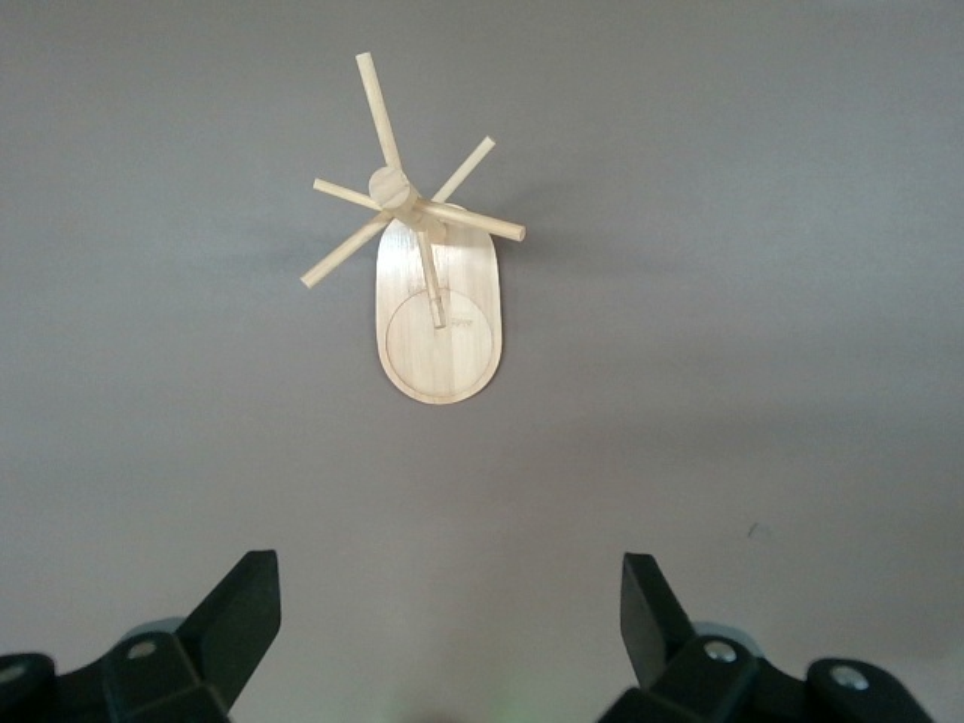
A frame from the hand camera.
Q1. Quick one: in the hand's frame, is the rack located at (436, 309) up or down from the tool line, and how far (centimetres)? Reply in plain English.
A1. It's 8.2 cm up.

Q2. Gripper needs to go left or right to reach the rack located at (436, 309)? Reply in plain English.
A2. The answer is left.

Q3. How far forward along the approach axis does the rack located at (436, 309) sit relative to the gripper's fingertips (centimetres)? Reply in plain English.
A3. Estimated 31.3 cm.

